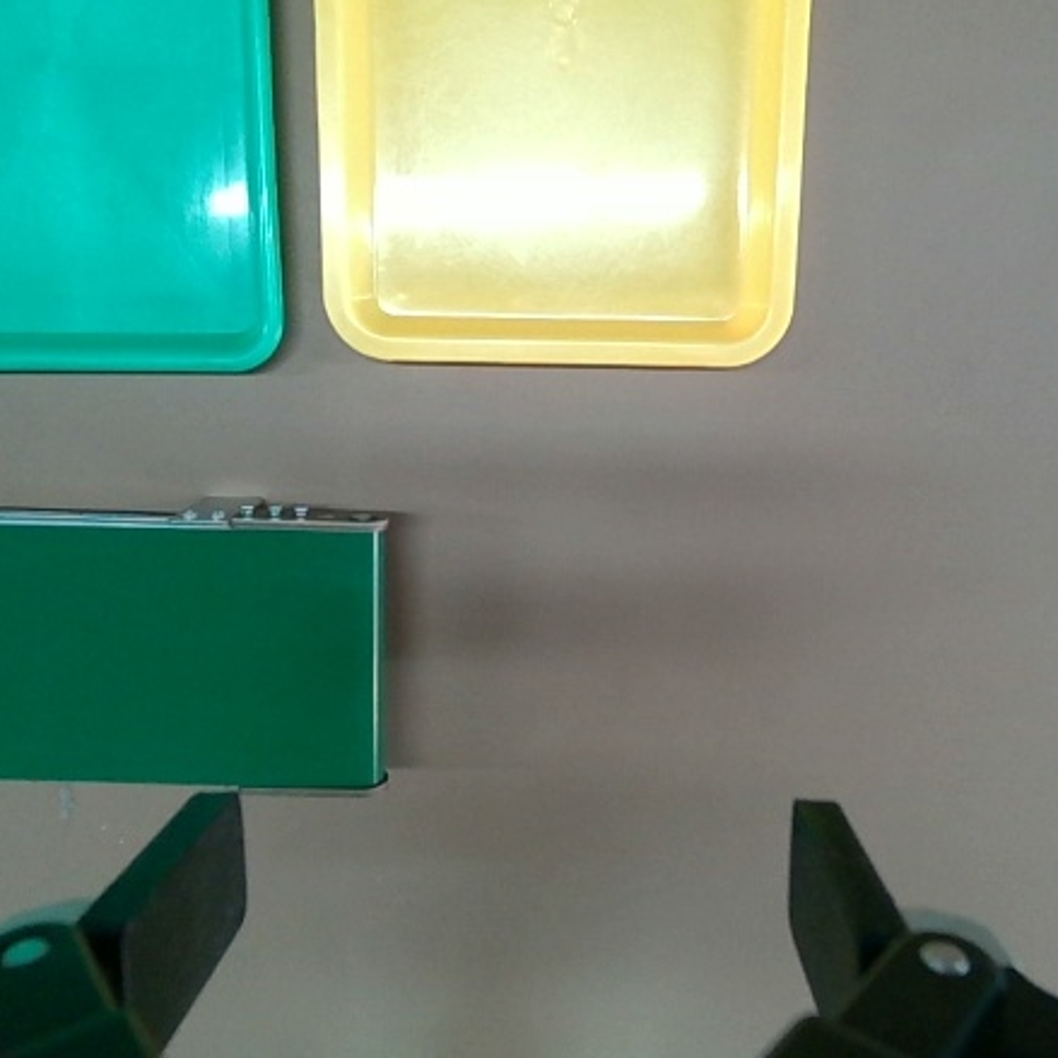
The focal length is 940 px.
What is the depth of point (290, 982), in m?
0.619
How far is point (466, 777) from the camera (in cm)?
59.7
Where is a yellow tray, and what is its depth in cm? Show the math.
Pixel: (562, 83)
Opposite edges: (321, 133), (801, 133)
Apparent span = 801 - 321 = 480 px
Physical span ≈ 26.3 cm
Depth = focal length * physical span / apparent span = 940 * 26.3 / 480 = 51.5 cm
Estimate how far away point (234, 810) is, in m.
0.148
